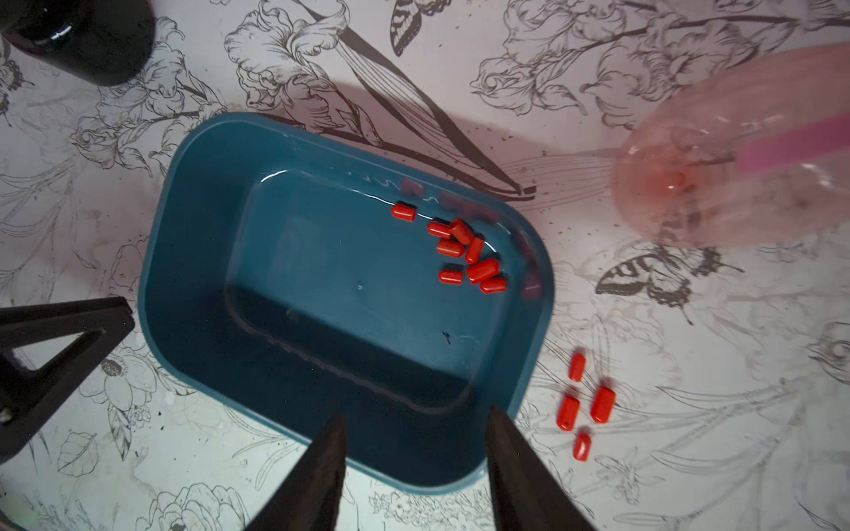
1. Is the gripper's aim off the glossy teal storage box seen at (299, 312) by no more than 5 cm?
no
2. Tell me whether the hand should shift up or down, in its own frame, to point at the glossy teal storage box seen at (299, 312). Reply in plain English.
To aim directly at the glossy teal storage box seen at (299, 312), the end effector must shift, in its own frame, down.
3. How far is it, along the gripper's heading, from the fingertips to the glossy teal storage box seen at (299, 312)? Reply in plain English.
The approach-axis offset between the TCP and the glossy teal storage box seen at (299, 312) is 5.4 in.
